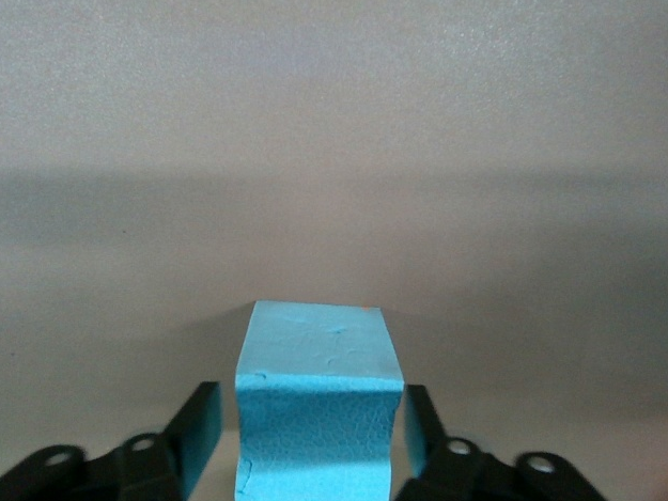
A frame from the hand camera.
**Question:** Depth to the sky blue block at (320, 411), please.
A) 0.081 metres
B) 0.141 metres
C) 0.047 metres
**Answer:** B

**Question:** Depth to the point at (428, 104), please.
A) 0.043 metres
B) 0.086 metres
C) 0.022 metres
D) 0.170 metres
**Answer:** D

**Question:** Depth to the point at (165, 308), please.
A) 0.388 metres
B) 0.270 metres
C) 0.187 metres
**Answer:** C

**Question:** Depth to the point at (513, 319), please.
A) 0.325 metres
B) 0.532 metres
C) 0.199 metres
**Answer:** C

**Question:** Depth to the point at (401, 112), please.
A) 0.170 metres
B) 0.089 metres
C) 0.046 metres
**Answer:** A

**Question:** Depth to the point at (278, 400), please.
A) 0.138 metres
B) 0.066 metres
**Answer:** A

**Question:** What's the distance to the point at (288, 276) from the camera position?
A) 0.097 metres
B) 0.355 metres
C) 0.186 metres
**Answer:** C

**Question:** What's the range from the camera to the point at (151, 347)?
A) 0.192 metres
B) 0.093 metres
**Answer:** A

